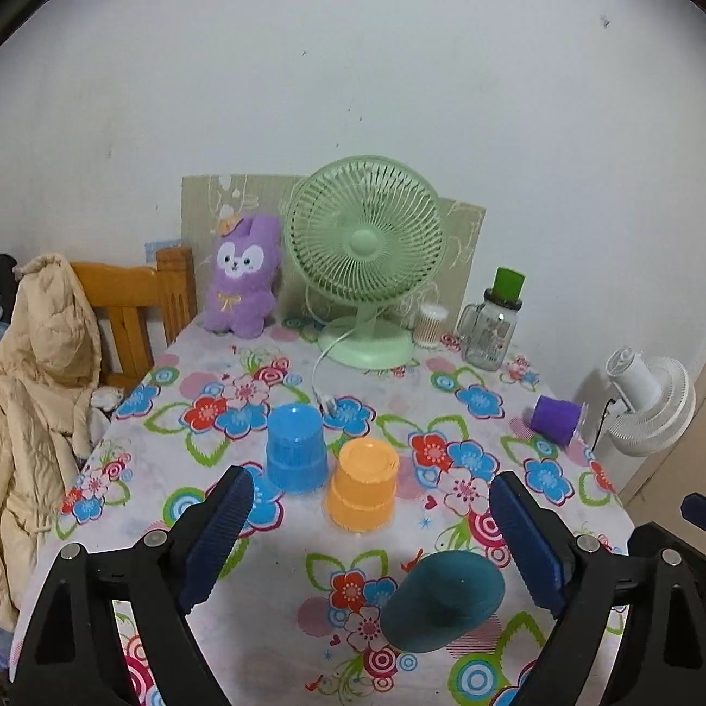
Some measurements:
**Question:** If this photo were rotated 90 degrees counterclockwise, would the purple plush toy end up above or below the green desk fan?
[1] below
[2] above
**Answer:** [1]

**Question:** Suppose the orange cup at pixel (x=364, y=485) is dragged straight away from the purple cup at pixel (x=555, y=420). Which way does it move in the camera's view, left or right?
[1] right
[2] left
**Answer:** [2]

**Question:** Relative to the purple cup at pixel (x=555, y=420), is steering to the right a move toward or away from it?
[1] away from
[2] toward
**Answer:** [2]

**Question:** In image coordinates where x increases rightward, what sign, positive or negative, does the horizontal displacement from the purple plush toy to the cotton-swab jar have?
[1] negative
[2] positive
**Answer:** [2]

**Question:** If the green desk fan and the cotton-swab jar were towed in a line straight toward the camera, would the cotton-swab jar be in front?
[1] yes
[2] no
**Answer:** [2]

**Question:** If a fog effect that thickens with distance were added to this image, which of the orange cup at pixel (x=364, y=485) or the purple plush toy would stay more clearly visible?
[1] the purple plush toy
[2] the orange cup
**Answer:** [2]

